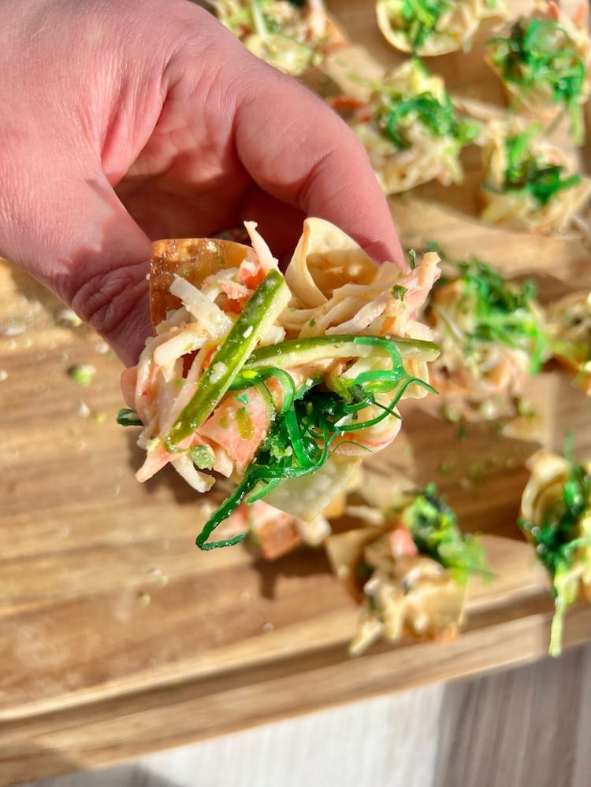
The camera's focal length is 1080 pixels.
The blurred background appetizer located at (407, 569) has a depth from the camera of 30 centimeters.
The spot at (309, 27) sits 33 centimeters from the camera.
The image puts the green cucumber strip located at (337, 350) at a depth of 20 centimeters.
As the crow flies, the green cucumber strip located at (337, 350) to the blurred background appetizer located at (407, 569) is 12 centimeters.
